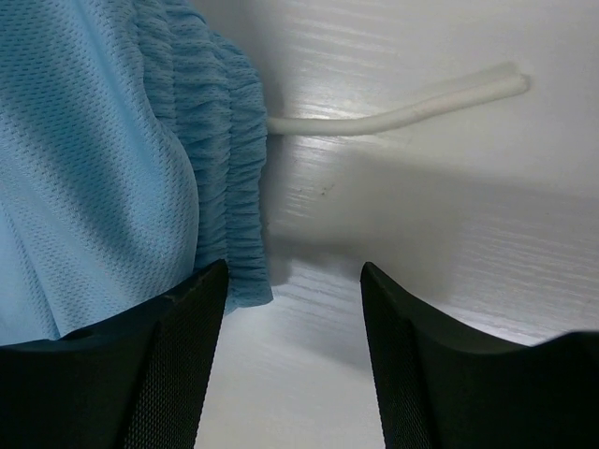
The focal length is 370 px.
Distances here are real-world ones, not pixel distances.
Between pixel (574, 172) and pixel (131, 198), the distance is 5.7 inches.
A straight line from pixel (54, 275) to pixel (237, 116) would be 3.3 inches long.
The camera depth at pixel (505, 202) is 5.2 inches.
